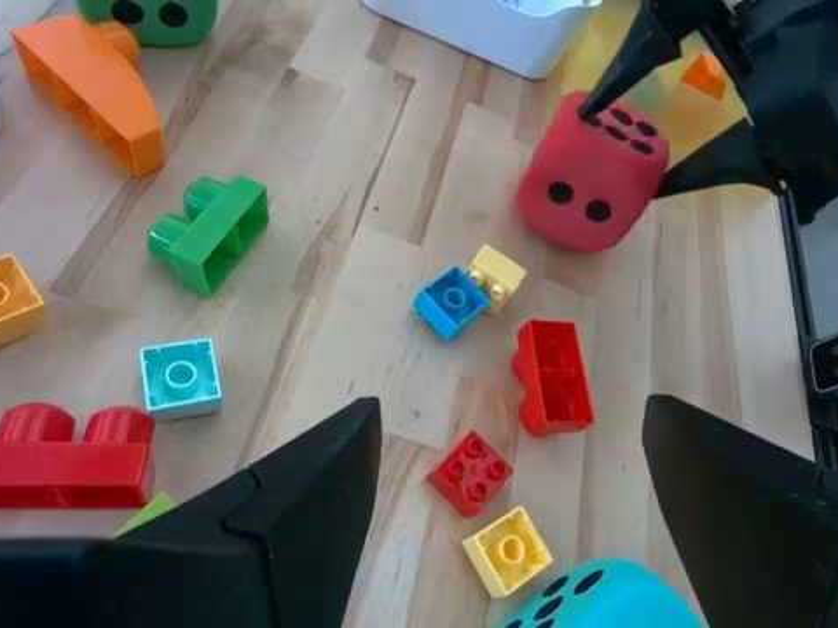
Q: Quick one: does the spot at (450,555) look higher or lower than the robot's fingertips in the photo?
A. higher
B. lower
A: B. lower
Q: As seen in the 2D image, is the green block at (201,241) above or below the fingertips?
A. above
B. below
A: A. above
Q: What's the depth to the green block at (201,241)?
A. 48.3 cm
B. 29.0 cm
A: B. 29.0 cm
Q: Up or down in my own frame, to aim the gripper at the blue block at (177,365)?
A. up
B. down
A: B. down
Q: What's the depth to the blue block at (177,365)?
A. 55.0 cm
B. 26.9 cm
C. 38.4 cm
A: B. 26.9 cm
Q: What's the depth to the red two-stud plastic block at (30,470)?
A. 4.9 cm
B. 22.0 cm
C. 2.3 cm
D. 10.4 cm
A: B. 22.0 cm
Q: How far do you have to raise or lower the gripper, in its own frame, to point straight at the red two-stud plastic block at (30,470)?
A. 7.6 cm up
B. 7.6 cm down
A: B. 7.6 cm down
